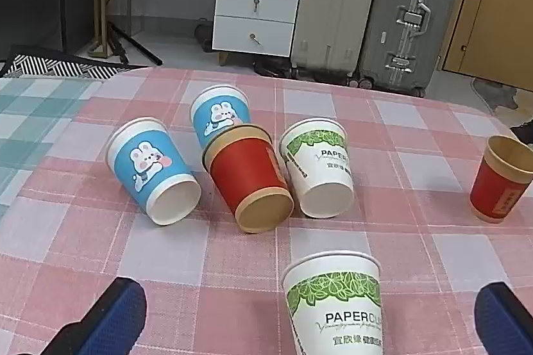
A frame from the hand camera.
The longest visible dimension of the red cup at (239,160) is four inches.
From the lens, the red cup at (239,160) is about fourteen inches away.
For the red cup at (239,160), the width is two inches.
